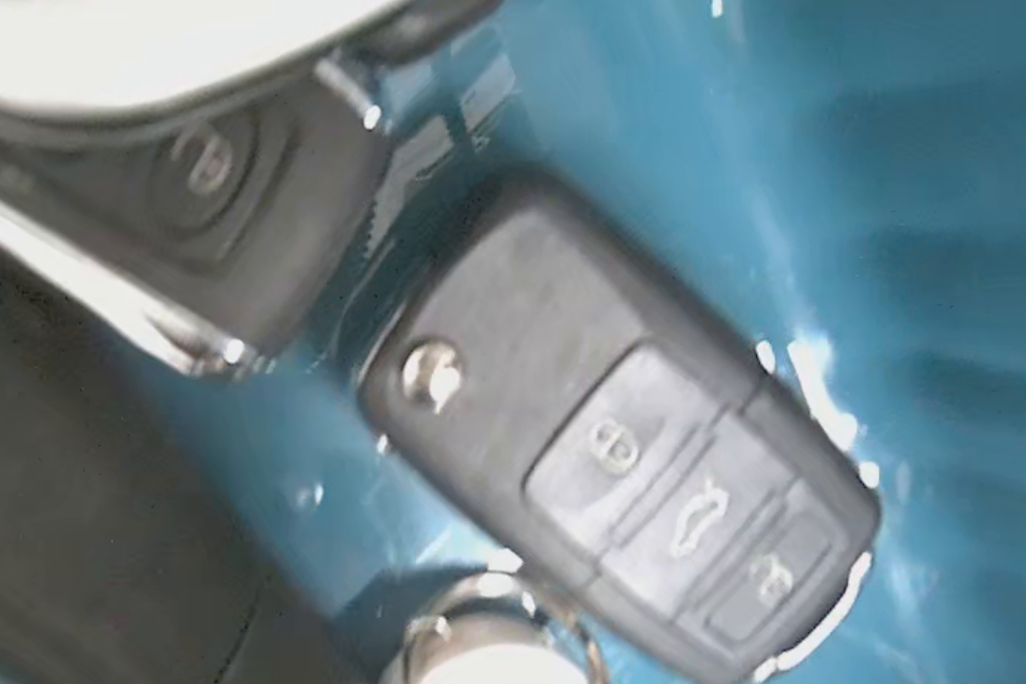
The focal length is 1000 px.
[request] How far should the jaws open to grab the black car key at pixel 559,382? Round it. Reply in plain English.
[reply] In reality, the black car key at pixel 559,382 is 0.03 m wide.
